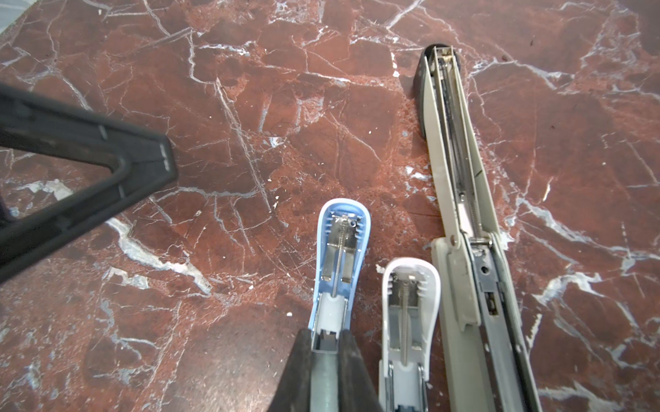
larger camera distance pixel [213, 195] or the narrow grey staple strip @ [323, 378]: Pixel [213, 195].
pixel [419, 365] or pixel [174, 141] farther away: Pixel [174, 141].
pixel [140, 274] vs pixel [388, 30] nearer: Pixel [140, 274].
